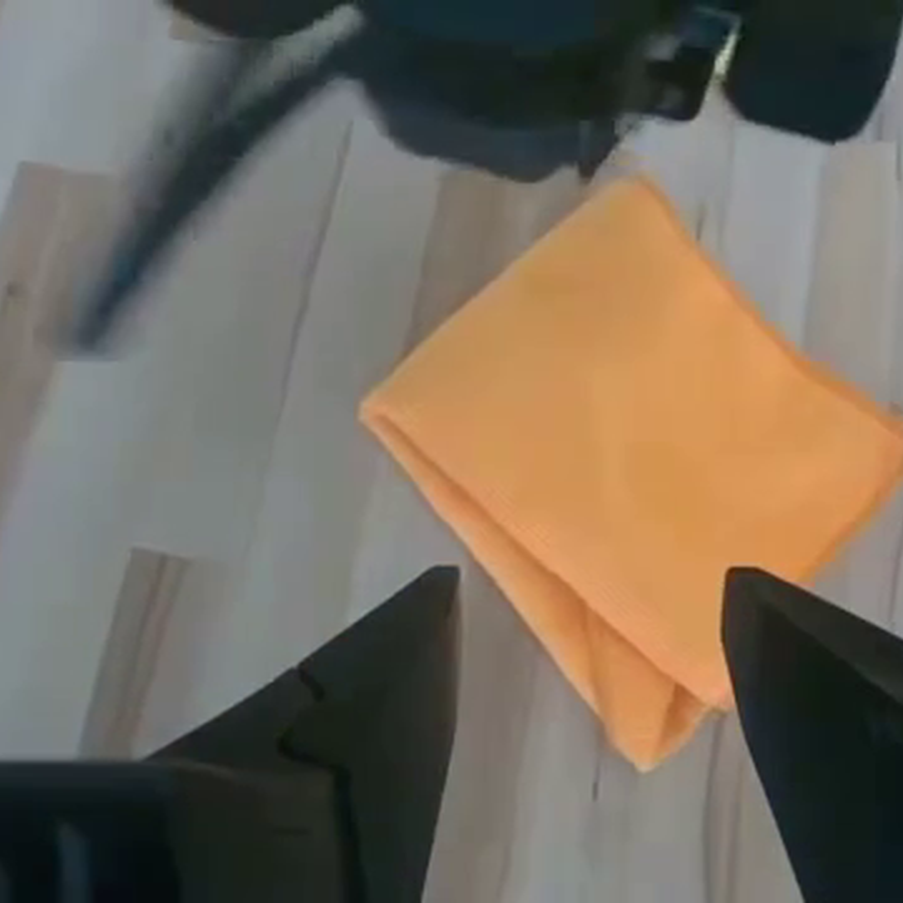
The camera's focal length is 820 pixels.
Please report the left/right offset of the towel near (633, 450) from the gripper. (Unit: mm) right by 38 millimeters
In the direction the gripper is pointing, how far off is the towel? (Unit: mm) 232 millimeters
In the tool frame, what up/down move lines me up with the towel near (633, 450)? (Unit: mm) down by 64 millimeters
